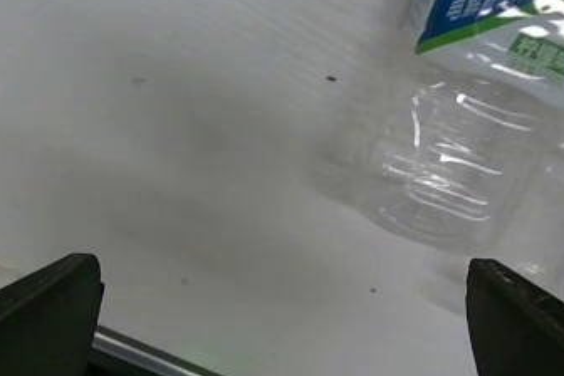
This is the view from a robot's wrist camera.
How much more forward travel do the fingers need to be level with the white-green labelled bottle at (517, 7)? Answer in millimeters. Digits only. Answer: 105
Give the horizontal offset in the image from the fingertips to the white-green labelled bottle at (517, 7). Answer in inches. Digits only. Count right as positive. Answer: 3.0
